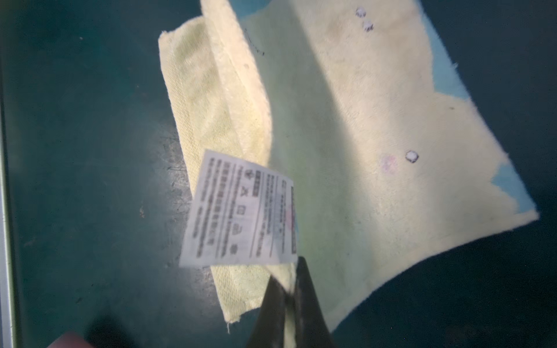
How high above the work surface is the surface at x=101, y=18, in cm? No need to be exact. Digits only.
0
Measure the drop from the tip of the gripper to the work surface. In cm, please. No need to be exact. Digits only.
6
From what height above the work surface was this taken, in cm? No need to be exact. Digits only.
17
